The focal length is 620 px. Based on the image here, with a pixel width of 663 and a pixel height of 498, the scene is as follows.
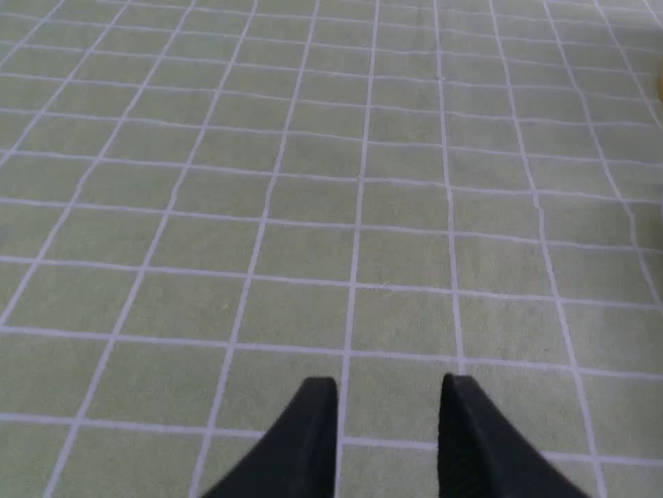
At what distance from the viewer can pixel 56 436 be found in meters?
0.23

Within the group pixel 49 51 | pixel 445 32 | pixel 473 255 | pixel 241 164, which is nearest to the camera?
pixel 473 255

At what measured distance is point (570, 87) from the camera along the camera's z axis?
0.43 meters

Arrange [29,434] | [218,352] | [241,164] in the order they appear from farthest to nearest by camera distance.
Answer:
[241,164]
[218,352]
[29,434]

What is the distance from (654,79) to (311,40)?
0.825 feet

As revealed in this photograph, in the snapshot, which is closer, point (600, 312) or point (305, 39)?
point (600, 312)

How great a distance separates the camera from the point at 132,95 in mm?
395

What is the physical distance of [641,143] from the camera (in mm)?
383

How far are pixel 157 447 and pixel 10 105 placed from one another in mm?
254

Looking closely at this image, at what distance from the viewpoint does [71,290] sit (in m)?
0.28

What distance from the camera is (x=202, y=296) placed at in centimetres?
27.8

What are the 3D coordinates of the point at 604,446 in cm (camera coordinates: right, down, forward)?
(10.3, 7.4, 23.0)

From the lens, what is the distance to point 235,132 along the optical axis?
0.37m

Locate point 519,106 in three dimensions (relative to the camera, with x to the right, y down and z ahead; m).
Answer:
(0.124, -0.094, 0.408)

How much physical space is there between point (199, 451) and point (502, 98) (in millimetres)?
303

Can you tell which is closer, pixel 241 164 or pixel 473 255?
pixel 473 255

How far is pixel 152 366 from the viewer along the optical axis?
250 millimetres

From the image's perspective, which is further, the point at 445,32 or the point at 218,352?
the point at 445,32

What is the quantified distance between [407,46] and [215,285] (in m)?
0.27

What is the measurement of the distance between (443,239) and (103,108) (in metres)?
0.22

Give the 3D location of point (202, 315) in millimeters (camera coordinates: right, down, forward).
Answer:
(-55, 28, 270)

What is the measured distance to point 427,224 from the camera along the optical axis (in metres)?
0.32

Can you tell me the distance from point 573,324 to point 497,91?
0.672ft
